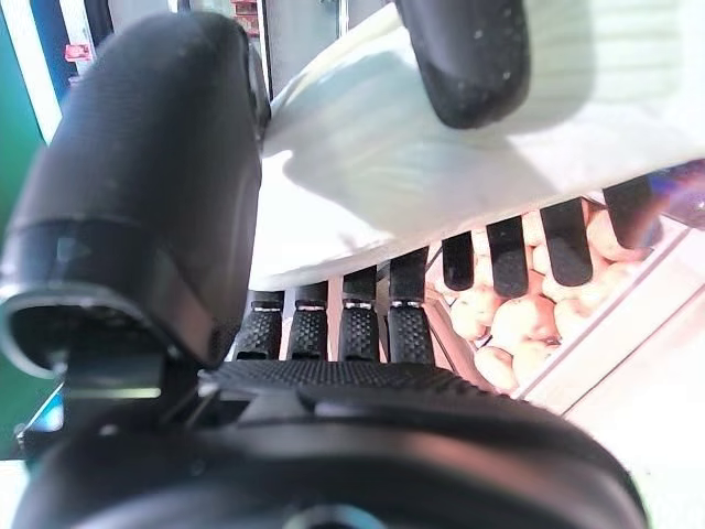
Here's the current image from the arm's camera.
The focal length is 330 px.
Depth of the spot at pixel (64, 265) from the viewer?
Estimated at 0.046 meters.
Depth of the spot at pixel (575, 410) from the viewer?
Estimated at 0.427 meters.
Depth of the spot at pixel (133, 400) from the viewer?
Estimated at 0.051 meters.
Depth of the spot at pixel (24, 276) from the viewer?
Estimated at 0.045 meters.
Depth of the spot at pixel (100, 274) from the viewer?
Estimated at 0.046 meters.
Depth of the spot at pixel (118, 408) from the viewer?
Estimated at 0.051 meters.
